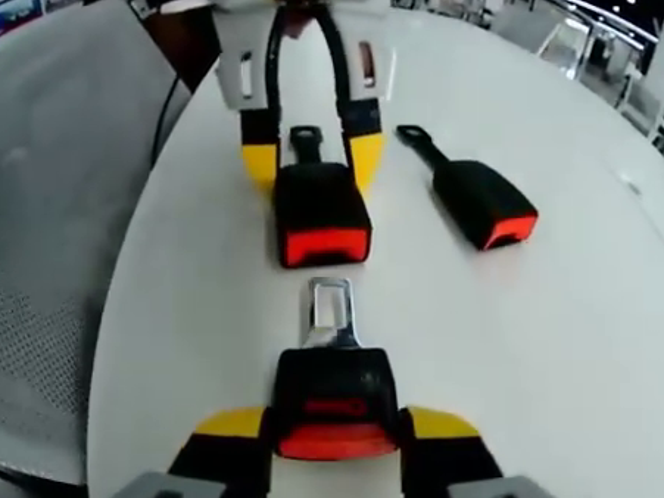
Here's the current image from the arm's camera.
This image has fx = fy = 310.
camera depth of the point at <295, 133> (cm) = 27
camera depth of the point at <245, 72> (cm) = 15
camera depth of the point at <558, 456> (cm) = 11
